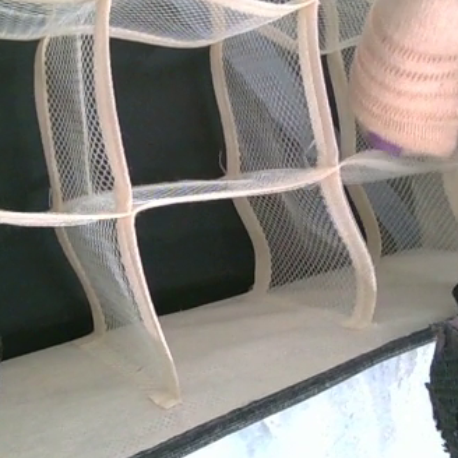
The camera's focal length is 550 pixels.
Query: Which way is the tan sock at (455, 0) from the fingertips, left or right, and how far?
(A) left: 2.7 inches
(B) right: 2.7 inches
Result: B
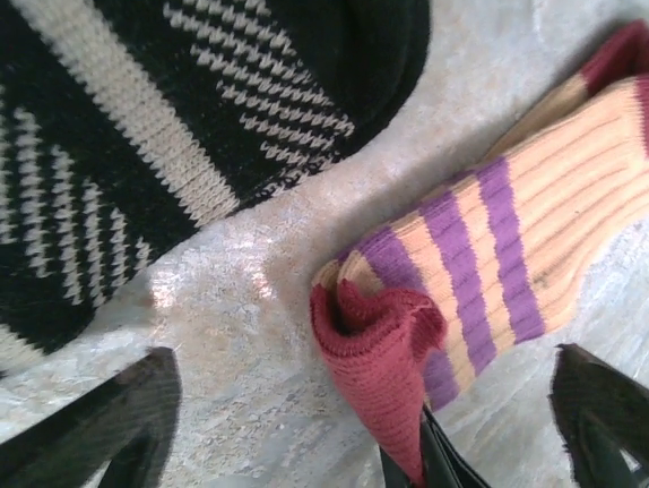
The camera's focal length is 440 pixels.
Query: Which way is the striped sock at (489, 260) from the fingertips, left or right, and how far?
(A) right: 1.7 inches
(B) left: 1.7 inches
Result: A
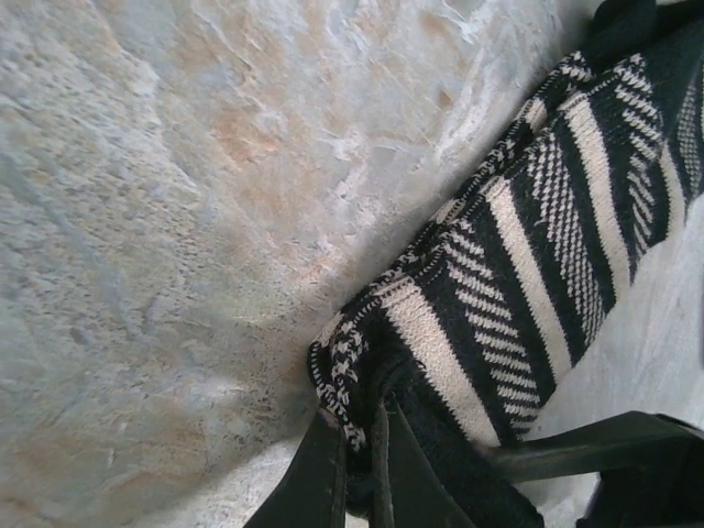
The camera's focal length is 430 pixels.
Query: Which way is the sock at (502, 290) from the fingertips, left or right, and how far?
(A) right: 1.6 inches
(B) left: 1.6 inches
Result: A
